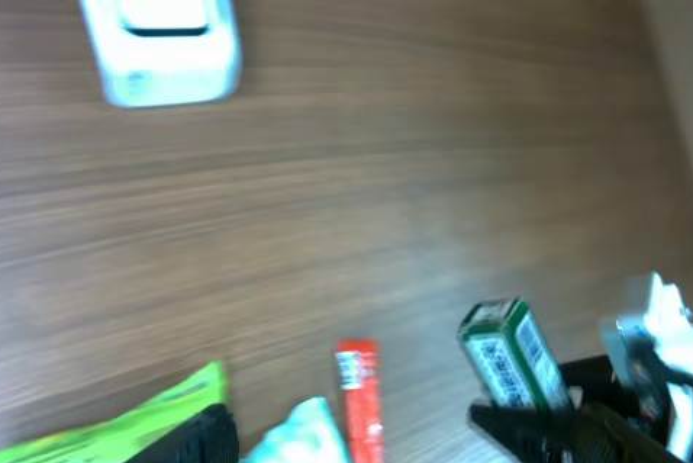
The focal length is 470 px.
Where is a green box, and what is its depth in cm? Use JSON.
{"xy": [502, 341], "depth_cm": 24.1}
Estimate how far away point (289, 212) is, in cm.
42.6
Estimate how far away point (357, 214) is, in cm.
46.0
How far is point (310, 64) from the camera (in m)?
0.461
